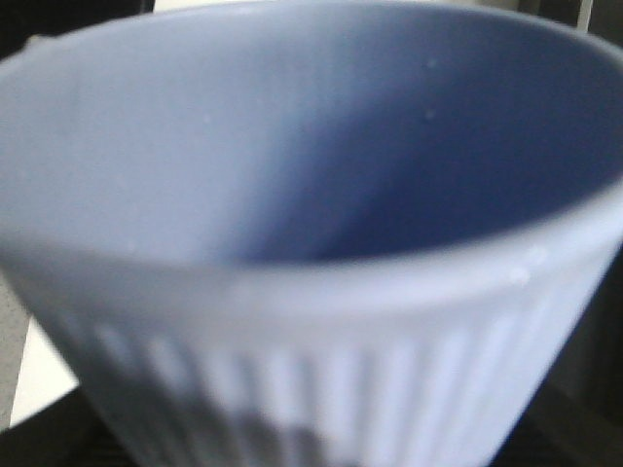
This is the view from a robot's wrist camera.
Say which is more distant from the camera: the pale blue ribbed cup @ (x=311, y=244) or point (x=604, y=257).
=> the pale blue ribbed cup @ (x=311, y=244)
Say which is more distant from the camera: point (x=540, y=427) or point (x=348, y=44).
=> point (x=348, y=44)
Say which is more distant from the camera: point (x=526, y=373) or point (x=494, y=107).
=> point (x=494, y=107)
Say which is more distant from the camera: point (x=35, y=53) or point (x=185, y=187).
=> point (x=185, y=187)
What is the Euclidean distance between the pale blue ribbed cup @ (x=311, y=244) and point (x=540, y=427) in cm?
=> about 8.1 centimetres
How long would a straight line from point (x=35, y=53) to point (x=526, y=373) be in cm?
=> about 10.4 centimetres
